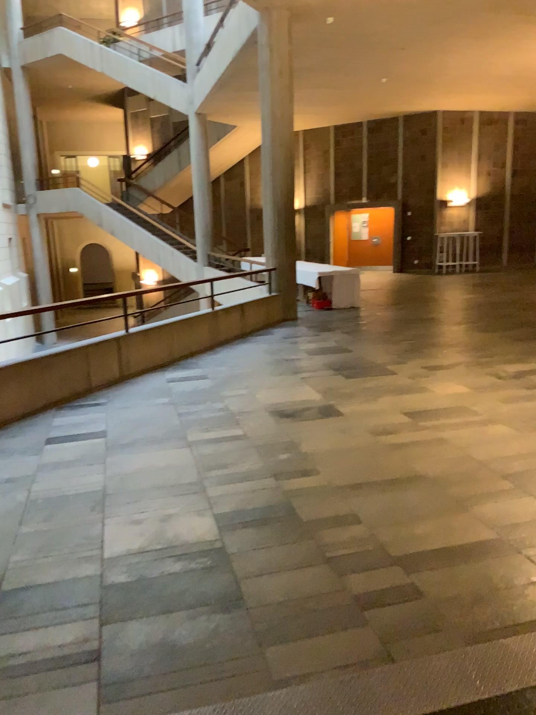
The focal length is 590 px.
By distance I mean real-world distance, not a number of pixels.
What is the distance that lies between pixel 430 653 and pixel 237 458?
2107 mm

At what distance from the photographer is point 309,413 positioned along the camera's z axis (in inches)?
196

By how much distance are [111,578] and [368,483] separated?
163 cm

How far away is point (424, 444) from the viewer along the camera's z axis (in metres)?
4.23

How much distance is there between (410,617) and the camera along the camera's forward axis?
2.41 m

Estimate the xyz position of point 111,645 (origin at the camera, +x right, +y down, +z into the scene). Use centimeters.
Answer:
(-60, 114, 230)

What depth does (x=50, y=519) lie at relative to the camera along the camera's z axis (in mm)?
3301

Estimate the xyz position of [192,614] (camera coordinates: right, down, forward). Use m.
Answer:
(-0.31, 1.10, 2.47)

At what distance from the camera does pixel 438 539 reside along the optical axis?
9.77 feet

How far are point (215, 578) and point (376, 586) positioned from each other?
28.8 inches

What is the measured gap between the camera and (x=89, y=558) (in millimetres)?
2902

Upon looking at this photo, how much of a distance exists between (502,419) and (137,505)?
292cm

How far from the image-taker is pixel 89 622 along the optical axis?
2.43m

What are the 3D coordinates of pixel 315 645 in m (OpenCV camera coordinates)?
(0.19, 1.13, 2.27)

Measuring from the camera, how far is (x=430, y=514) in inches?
127

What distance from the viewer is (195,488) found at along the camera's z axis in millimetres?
3641

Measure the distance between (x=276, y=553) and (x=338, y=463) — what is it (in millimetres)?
1144
